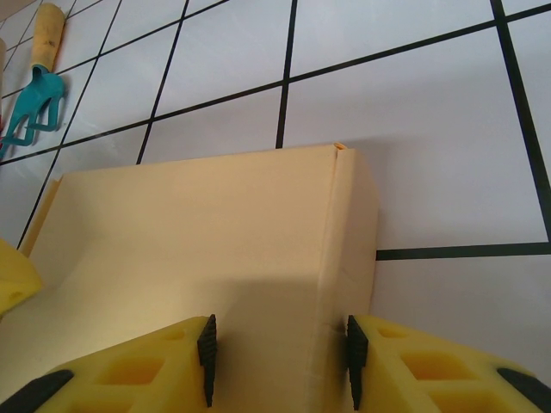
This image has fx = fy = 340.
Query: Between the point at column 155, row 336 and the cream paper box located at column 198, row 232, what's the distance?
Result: 4.0 cm.
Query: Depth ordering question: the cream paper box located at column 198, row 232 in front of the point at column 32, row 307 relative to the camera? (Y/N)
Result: Y.
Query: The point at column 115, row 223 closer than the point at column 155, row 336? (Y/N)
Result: N.
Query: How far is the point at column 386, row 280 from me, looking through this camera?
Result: 12.0 cm.
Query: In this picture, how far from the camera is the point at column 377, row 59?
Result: 16.3 cm.
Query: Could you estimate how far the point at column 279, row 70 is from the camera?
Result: 19.2 cm.
